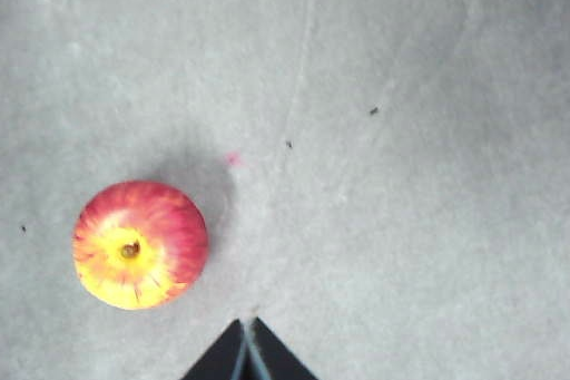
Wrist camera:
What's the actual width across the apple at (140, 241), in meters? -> 0.073 m
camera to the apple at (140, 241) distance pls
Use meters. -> 0.271 m
